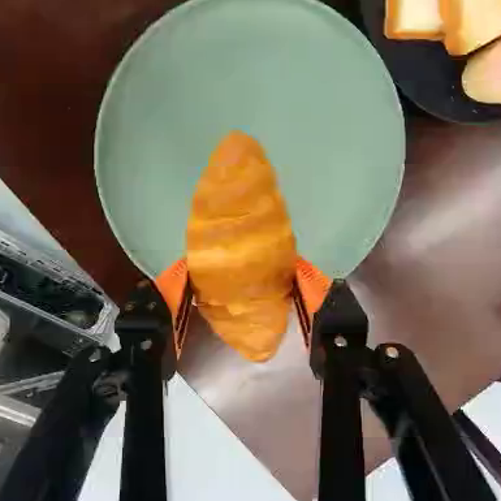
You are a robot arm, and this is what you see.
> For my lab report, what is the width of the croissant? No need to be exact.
Around 6 cm.
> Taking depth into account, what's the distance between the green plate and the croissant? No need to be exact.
Around 17 cm.
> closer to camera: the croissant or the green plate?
The croissant.
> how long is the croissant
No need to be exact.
Around 12 cm.
